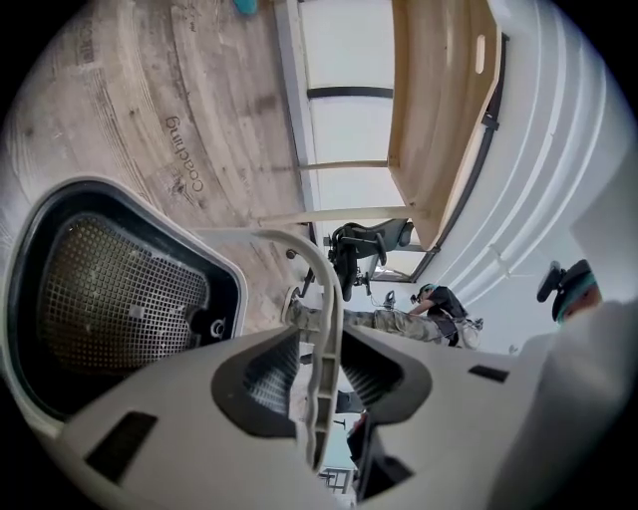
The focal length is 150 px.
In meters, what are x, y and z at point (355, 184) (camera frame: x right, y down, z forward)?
(0.340, -0.681, 1.392)

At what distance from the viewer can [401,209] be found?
51.4 centimetres

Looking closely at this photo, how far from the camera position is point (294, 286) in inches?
40.69

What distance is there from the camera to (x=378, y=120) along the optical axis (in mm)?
913

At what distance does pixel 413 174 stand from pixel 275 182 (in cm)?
69.1

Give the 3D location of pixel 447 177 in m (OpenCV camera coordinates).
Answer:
(0.395, -0.237, 0.359)

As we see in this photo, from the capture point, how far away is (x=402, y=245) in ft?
4.698

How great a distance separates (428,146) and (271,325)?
1.128 meters

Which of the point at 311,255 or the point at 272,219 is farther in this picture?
the point at 272,219

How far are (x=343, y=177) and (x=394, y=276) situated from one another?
6.310 ft

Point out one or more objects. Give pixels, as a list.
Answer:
- handle (333, 324)

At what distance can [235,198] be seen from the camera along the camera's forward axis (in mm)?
442

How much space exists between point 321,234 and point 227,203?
135.7 centimetres

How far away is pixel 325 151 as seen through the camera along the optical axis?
1183 mm

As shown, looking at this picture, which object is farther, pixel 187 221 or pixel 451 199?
pixel 451 199

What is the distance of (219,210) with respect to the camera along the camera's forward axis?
38.1cm

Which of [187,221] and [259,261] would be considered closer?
[187,221]

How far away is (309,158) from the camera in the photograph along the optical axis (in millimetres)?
1022
